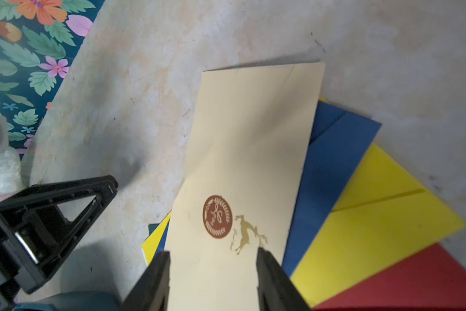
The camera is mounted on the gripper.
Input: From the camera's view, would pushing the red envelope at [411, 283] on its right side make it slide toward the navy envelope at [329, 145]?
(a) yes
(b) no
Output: (a)
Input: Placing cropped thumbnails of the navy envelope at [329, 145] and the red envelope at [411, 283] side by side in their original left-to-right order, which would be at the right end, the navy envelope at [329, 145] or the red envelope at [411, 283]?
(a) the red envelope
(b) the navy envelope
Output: (a)
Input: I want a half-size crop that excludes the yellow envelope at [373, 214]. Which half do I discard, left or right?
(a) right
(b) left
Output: (a)
